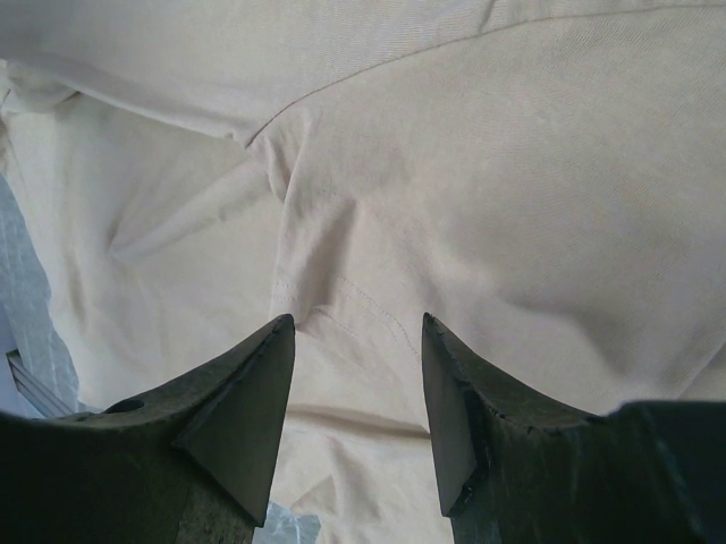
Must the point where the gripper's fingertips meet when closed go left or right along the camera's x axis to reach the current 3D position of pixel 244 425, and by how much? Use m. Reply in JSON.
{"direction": "left", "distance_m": 0.021}

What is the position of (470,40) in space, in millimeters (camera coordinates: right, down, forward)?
(34, -81, 155)

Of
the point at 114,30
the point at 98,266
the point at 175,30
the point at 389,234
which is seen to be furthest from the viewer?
the point at 98,266

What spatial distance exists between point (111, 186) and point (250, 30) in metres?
0.195

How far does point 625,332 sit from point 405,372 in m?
0.098

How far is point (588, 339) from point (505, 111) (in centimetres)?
8.8

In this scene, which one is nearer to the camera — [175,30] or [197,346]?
[175,30]

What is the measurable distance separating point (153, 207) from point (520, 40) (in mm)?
262

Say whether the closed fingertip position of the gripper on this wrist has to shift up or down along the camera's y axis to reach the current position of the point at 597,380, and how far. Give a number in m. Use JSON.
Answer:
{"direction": "down", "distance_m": 0.023}

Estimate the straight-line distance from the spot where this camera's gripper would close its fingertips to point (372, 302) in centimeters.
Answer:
6.2

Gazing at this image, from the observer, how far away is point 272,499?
0.335m

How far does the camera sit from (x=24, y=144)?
412mm

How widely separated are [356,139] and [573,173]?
0.090 meters

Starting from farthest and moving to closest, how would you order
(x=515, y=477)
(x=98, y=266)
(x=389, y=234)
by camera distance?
(x=98, y=266) > (x=389, y=234) > (x=515, y=477)

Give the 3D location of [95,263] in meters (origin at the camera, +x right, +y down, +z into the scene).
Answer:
(-0.250, -0.006, 0.400)

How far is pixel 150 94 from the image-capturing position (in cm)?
27.2

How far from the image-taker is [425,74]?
16.8 cm

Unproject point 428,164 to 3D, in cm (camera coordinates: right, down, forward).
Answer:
(2.2, -4.2, 17.9)

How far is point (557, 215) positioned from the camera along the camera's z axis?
156 mm

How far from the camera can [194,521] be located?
7.3cm

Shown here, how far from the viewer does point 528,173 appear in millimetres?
158

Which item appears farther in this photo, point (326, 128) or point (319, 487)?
point (319, 487)

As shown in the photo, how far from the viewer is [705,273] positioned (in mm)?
136

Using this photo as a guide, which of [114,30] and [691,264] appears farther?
[114,30]

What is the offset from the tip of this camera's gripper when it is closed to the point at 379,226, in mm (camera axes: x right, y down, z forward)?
(9, -38, 52)

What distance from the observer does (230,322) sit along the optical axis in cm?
29.7

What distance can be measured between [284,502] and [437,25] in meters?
0.321
